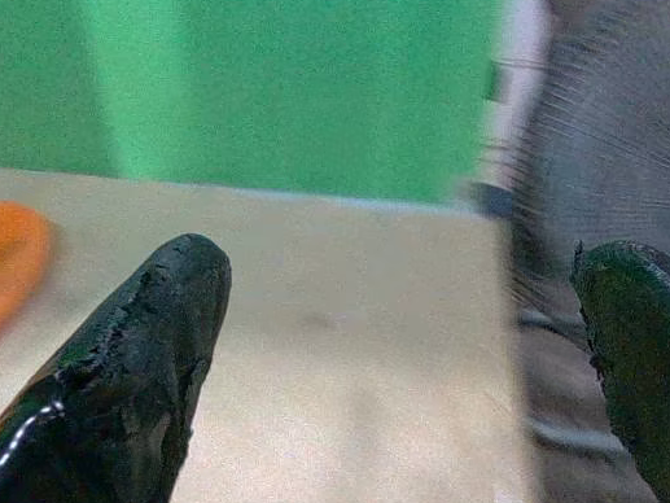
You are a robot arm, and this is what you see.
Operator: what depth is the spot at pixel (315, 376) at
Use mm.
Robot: It's roughly 294 millimeters from the lens.
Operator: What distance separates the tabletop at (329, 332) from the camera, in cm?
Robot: Depth: 32.7 centimeters.
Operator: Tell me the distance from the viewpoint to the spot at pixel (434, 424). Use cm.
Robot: Roughly 26.0 centimeters from the viewpoint.
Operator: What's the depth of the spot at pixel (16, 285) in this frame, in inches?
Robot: I'd say 14.3 inches.
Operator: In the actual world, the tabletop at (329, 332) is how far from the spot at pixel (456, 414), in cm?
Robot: Estimated: 9.4 centimeters.
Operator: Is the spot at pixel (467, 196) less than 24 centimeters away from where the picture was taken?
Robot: nope
